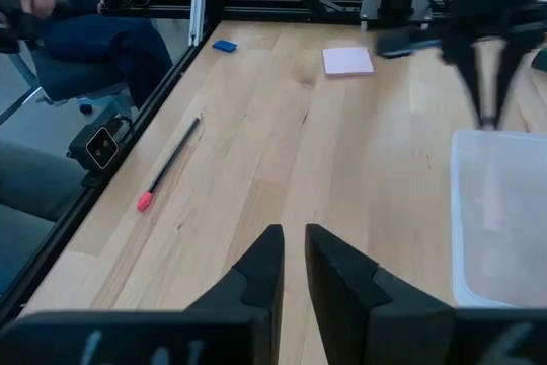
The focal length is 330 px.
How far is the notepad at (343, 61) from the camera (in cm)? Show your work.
True size ≈ 8.0 cm
Opposite edges: (323, 62), (371, 60)
Size in the image = √((371 − 323)² + (62 − 60)²) = 48 px
Distance from the camera = focal length × true size / size in the image = 330 × 8.0 / 48 = 55.0 cm
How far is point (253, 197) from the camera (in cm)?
40.0
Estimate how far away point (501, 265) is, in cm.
31.8
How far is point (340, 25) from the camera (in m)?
0.64
